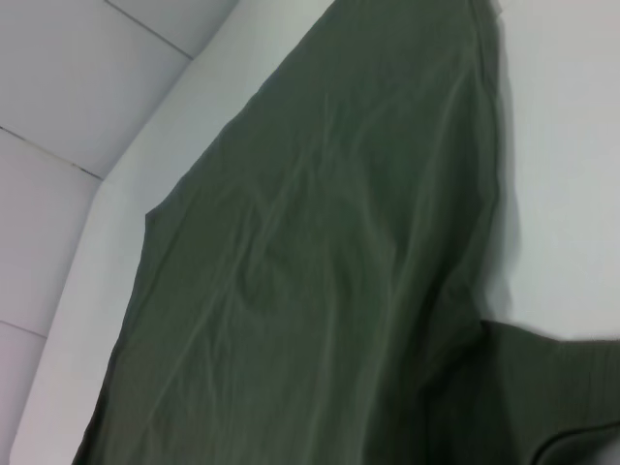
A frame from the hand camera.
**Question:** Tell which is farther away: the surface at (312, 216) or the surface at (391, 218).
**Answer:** surface at (312, 216)

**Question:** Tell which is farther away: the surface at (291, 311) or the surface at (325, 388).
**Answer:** surface at (291, 311)

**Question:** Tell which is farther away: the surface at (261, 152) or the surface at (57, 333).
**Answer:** surface at (57, 333)

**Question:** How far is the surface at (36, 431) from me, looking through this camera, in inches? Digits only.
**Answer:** 31.7

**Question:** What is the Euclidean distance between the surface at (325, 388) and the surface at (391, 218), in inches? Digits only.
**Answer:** 4.0

